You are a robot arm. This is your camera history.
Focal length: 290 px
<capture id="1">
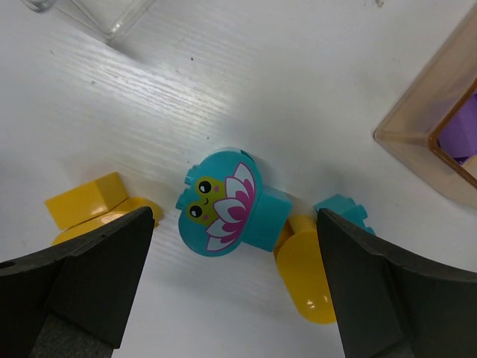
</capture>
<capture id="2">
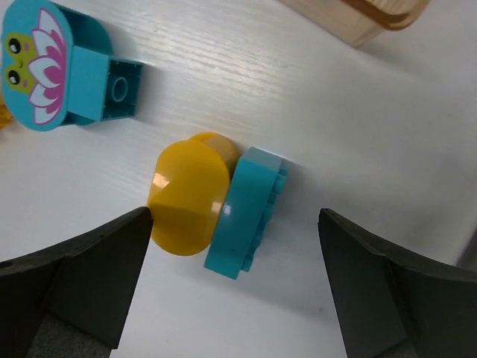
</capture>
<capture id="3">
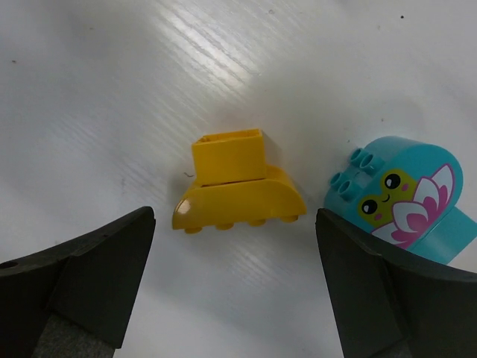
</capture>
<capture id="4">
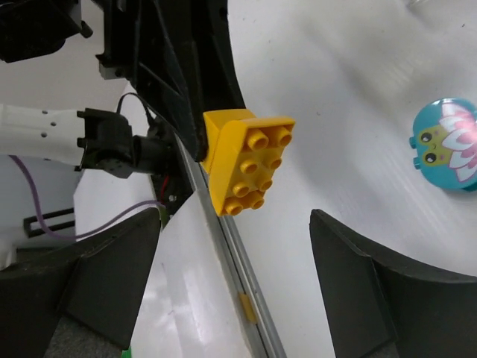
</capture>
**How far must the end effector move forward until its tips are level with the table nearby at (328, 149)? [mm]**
129 millimetres

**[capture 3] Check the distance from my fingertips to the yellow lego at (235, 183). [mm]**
24 millimetres

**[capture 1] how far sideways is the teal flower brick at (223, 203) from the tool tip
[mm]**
6 millimetres to the left

